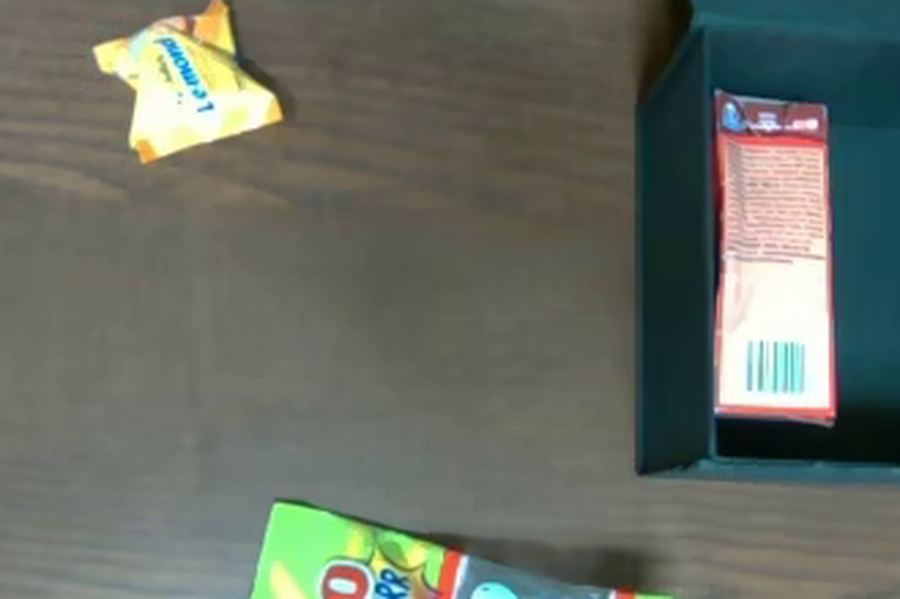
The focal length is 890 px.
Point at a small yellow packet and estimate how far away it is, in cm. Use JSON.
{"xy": [206, 102], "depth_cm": 38.0}
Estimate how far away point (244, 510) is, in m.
0.40
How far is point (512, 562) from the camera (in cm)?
40.5
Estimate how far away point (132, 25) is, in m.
0.42
